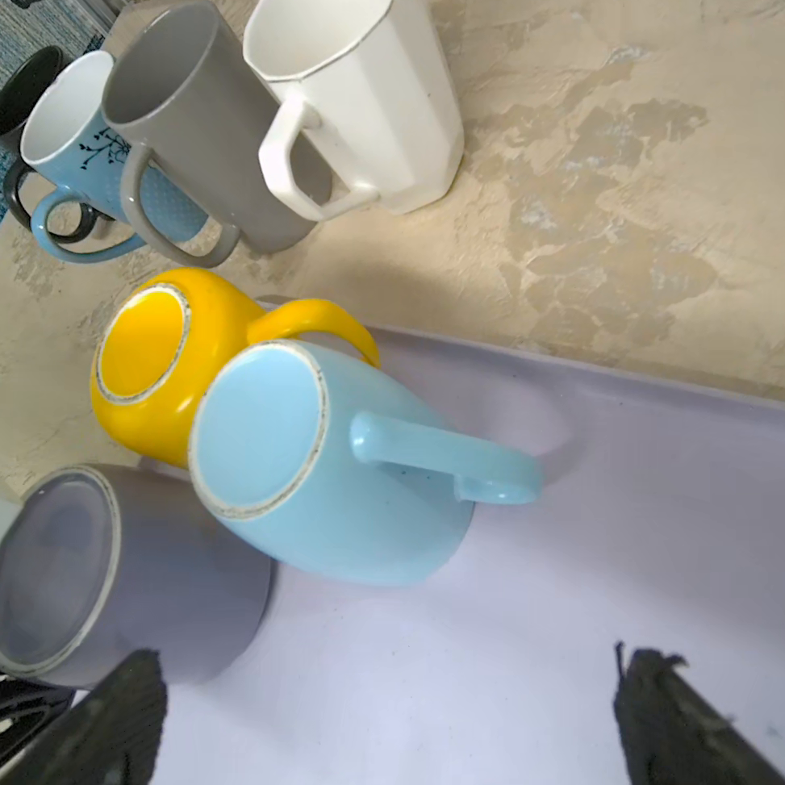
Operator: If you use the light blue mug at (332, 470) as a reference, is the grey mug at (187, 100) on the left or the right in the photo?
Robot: Left
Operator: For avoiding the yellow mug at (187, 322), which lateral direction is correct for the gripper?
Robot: Right
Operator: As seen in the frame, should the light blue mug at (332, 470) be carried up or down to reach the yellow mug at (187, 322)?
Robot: Up
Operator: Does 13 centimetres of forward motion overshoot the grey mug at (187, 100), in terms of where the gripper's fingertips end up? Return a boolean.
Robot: False
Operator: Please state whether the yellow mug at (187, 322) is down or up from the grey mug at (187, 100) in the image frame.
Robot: Down
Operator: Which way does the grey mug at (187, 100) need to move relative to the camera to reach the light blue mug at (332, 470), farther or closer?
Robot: Closer
